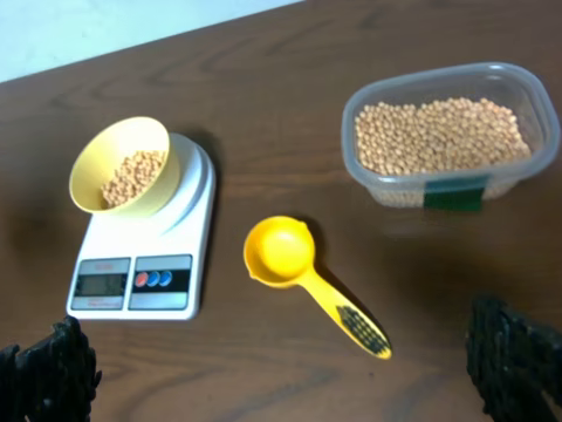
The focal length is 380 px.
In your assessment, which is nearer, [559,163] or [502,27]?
[559,163]

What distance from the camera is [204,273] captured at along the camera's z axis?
389mm

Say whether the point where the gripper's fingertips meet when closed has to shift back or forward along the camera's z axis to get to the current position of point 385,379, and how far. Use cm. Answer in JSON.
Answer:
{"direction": "forward", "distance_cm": 20.4}

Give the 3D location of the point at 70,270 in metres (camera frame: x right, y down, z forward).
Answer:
(-0.249, 0.070, 0.439)

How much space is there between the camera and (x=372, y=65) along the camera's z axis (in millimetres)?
475

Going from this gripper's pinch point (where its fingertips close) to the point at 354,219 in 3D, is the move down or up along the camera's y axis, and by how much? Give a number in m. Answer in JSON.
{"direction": "up", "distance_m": 0.026}

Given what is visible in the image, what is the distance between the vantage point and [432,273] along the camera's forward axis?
32.9 centimetres

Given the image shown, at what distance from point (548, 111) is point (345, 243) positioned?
190 mm

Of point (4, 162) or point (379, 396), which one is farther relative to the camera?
point (4, 162)

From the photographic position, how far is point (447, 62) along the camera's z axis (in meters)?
0.45

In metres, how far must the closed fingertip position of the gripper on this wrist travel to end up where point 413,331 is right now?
0.25

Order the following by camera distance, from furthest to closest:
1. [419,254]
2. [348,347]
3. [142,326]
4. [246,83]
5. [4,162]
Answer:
1. [4,162]
2. [246,83]
3. [142,326]
4. [419,254]
5. [348,347]

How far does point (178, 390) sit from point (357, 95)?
0.31 metres

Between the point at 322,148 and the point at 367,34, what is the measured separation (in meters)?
0.19

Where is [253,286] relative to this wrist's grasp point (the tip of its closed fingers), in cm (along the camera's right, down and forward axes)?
(-2.3, 3.9, 27.2)

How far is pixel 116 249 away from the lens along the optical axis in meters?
0.41

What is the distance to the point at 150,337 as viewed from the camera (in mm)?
369

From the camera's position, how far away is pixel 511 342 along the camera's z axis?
0.08 m

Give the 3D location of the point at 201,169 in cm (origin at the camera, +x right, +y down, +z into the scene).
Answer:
(-8.7, -4.6, 41.4)

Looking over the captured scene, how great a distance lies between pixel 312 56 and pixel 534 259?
357mm

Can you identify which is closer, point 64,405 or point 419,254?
point 64,405

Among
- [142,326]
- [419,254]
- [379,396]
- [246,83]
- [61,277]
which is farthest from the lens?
[246,83]

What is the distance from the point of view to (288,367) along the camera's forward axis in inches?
12.67

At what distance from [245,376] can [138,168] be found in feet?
0.81

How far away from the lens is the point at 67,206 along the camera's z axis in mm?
495

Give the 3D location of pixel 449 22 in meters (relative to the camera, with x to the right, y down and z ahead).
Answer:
(0.208, -0.234, 0.476)

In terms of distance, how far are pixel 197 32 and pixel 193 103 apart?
0.568 ft
